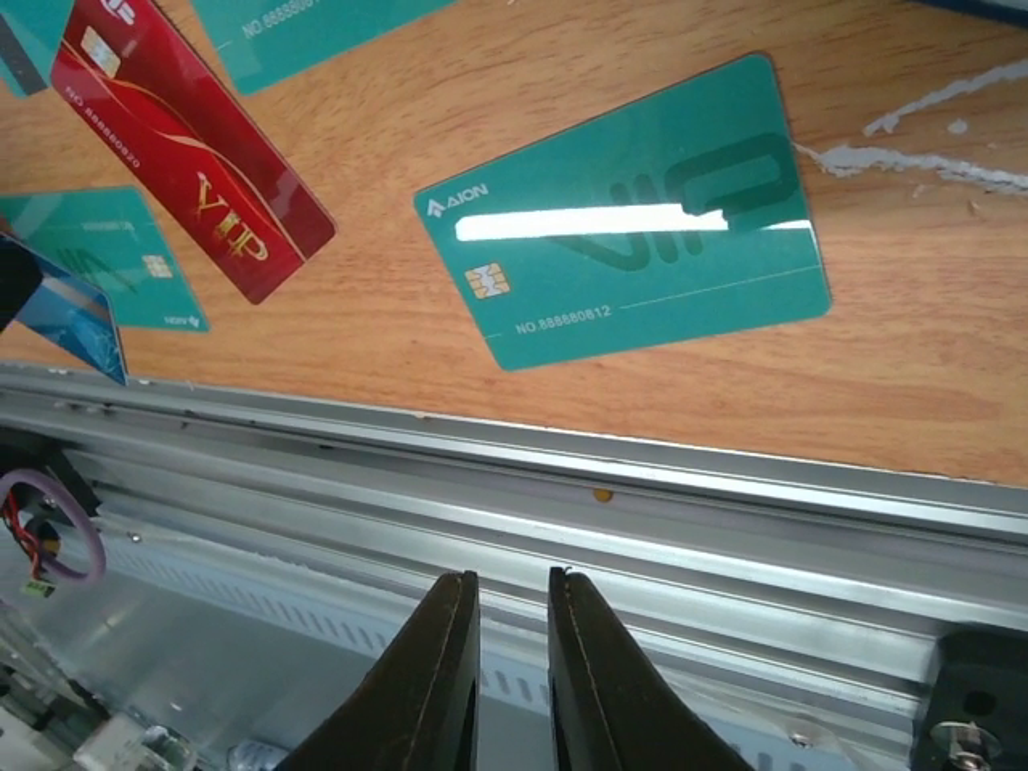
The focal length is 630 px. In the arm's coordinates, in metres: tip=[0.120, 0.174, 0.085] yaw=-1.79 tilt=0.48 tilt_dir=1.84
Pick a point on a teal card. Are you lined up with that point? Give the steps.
Teal card: at (648, 225)
Going straight down, the gripper lands at: (651, 337)
Offset right in the picture ≈ -0.004 m
Offset up in the picture ≈ 0.028 m
Picture right, in the arm's axes = (cos(yaw), sin(yaw)) = (cos(-1.79), sin(-1.79)) = (-0.217, -0.976)
Picture up, in the arm's axes = (-sin(yaw), cos(yaw)) = (0.976, -0.217)
Move = offset right · picture right + offset up · picture up = -0.004 · (-0.217, -0.976) + 0.028 · (0.976, -0.217) = (0.028, -0.002) m
Goal = tip + move = (0.120, 0.174) + (0.028, -0.002) = (0.148, 0.172) m
Length of the move = √(0.028² + (-0.002)²) = 0.028 m
Lined up (within 0.02 m)? 0.028 ≥ 0.02, so no
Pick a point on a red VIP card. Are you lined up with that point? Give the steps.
Red VIP card: at (130, 76)
Going straight down, the gripper lands at: (651, 337)
Offset right in the picture ≈ -0.149 m
Offset up in the picture ≈ 0.046 m
Picture right, in the arm's axes = (cos(yaw), sin(yaw)) = (cos(-1.79), sin(-1.79)) = (-0.217, -0.976)
Picture up, in the arm's axes = (-sin(yaw), cos(yaw)) = (0.976, -0.217)
Move = offset right · picture right + offset up · picture up = -0.149 · (-0.217, -0.976) + 0.046 · (0.976, -0.217) = (0.077, 0.135) m
Goal = tip + move = (0.120, 0.174) + (0.077, 0.135) = (0.197, 0.309) m
Length of the move = √(0.077² + 0.135²) = 0.155 m
Lined up (within 0.02 m)? 0.155 ≥ 0.02, so no
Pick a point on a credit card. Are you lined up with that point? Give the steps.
Credit card: at (265, 40)
Going straight down, the gripper lands at: (651, 337)
Offset right in the picture ≈ -0.099 m
Offset up in the picture ≈ 0.058 m
Picture right, in the arm's axes = (cos(yaw), sin(yaw)) = (cos(-1.79), sin(-1.79)) = (-0.217, -0.976)
Picture up, in the arm's axes = (-sin(yaw), cos(yaw)) = (0.976, -0.217)
Move = offset right · picture right + offset up · picture up = -0.099 · (-0.217, -0.976) + 0.058 · (0.976, -0.217) = (0.078, 0.084) m
Goal = tip + move = (0.120, 0.174) + (0.078, 0.084) = (0.198, 0.258) m
Length of the move = √(0.078² + 0.084²) = 0.115 m
Lined up (within 0.02 m)? 0.115 ≥ 0.02, so no
